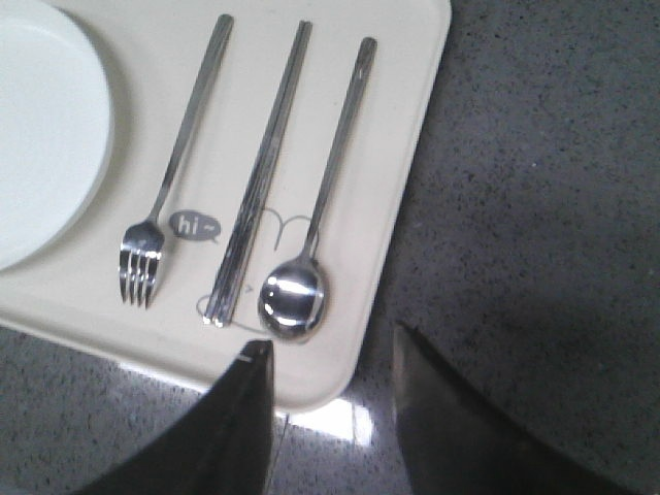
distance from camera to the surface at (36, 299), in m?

0.304

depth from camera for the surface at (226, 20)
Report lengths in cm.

31.8

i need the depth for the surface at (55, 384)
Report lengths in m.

0.295

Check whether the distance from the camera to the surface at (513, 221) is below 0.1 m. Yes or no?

No.

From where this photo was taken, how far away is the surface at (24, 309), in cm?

30.3

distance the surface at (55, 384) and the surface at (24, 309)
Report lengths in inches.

1.9

